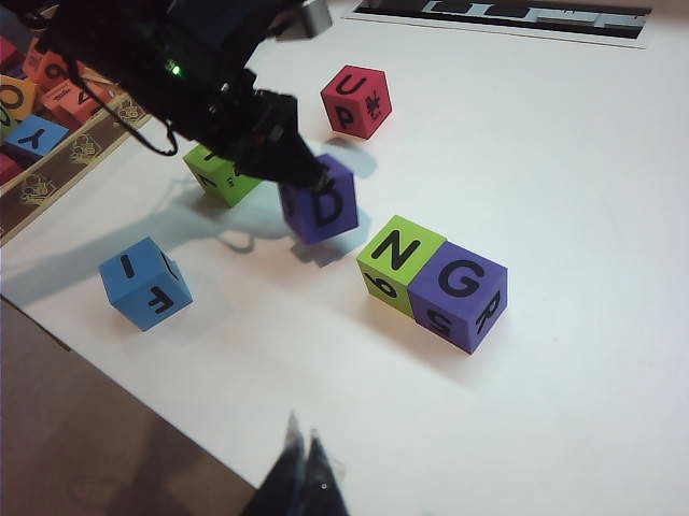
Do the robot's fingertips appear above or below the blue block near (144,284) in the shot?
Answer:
Below
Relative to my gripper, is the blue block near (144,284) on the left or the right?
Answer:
Left
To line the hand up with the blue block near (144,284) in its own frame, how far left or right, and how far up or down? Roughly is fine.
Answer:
Left: 17 centimeters, down: 15 centimeters
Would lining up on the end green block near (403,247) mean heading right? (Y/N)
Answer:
Y
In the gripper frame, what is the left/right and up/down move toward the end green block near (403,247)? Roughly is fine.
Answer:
Right: 4 centimeters, down: 10 centimeters
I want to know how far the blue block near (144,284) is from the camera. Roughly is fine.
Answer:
41 centimeters
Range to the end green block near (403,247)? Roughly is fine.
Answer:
37 centimeters
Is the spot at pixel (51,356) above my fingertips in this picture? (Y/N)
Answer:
Y
